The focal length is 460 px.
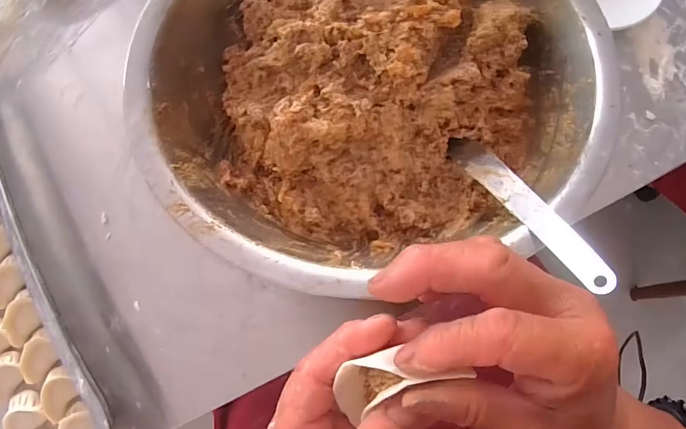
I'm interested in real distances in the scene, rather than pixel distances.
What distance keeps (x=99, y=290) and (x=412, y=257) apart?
0.870ft

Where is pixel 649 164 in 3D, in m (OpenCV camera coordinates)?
(0.235, -0.052, 0.300)

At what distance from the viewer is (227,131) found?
1.020 ft

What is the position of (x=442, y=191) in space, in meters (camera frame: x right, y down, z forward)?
(0.064, -0.016, 0.293)

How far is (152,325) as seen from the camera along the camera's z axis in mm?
307

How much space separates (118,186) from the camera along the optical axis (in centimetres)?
32.9

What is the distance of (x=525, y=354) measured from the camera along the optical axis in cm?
13.8

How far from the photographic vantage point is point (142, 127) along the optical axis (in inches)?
9.56

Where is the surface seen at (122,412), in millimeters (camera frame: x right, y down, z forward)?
(-171, 142, 297)

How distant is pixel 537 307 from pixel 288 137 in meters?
0.158

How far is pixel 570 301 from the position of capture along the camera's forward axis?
156 millimetres

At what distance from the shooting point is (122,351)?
30.5 cm

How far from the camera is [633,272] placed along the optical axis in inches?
32.28

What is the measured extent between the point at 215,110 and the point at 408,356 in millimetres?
224

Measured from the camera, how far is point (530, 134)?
28.7 centimetres
